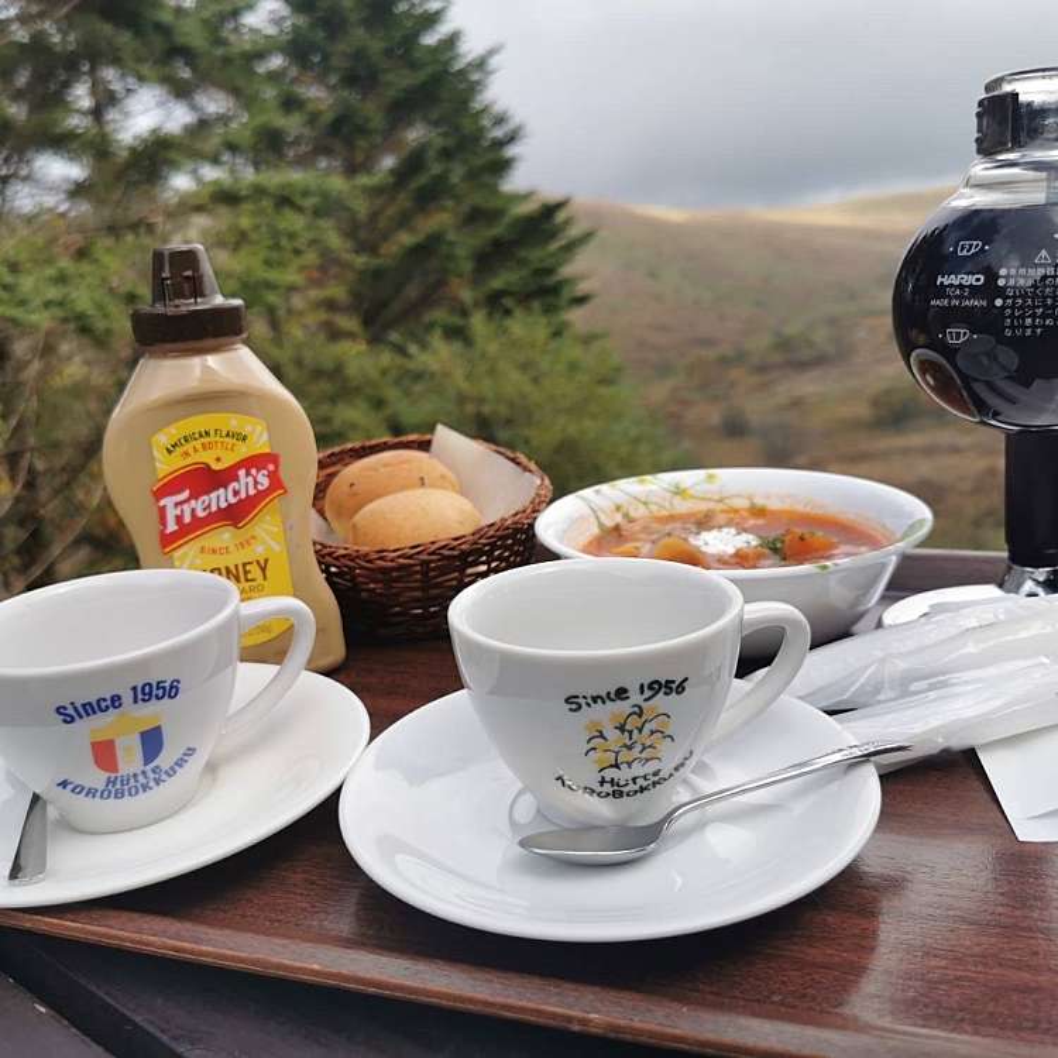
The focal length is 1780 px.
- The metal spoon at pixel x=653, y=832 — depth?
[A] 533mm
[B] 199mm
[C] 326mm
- [A]
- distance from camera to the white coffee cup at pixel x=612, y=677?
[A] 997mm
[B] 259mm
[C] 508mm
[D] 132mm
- [C]
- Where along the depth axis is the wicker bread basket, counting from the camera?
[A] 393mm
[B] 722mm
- [B]
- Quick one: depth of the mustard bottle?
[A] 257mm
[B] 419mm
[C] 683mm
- [C]
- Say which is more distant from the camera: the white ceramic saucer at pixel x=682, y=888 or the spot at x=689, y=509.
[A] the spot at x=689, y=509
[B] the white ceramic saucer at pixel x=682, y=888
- [A]
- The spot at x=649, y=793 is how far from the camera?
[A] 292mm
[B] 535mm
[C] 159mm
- [B]
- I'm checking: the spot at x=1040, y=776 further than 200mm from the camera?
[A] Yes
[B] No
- [A]
